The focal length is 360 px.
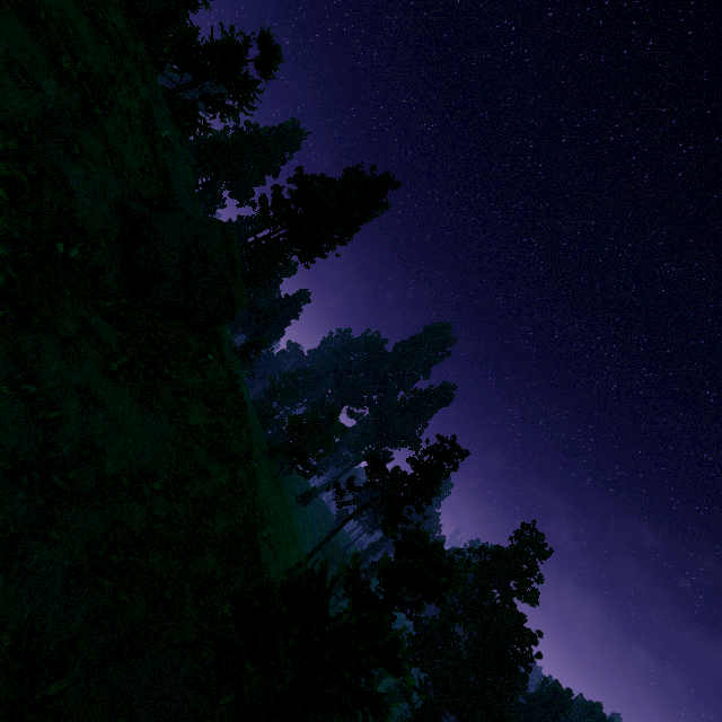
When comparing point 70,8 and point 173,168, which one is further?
point 173,168

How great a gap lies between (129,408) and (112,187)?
264 inches

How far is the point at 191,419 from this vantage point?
12.9 m

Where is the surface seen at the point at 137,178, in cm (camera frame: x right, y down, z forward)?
(-750, -610, 1209)

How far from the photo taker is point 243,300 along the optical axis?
1620 cm

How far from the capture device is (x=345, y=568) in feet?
30.7

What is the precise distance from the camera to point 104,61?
34.8ft

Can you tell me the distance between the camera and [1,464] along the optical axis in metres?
6.87

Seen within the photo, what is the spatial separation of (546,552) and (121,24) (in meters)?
78.7

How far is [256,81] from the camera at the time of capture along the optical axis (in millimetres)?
25000

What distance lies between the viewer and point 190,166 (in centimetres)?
1830

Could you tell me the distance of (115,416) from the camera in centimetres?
959

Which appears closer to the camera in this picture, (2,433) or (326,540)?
(2,433)

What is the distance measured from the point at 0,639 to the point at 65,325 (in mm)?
6219

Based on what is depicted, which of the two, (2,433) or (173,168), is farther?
(173,168)

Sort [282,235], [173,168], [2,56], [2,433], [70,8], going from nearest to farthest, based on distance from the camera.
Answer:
1. [2,433]
2. [2,56]
3. [70,8]
4. [173,168]
5. [282,235]

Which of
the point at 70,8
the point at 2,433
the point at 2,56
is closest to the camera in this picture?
the point at 2,433

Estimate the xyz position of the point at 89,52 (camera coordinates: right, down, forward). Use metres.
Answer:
(-7.58, -8.62, 10.09)

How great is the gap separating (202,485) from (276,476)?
43315 millimetres

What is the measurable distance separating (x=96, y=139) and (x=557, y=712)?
11874cm

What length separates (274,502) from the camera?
45312mm

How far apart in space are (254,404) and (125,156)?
63451 millimetres

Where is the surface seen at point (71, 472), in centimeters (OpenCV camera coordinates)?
(-636, 244, 794)
